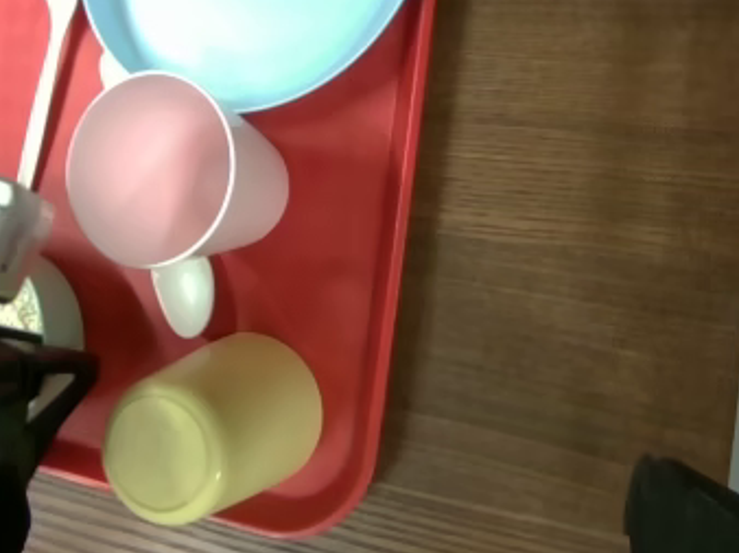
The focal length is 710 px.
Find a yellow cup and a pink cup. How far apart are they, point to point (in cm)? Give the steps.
Yellow cup: pixel (217, 422), depth ≈ 26.6 cm
Pink cup: pixel (173, 171), depth ≈ 33.0 cm
Gap in the image plane ≈ 10.4 cm
Depth gap = 33.0 - 26.6 = 6.4 cm
Total distance = √(gap in the image plane² + depth gap²) = √(10.4² + 6.4²) = 12.2 cm
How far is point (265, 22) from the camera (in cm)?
35.1
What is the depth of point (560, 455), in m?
0.30
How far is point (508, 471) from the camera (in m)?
0.31
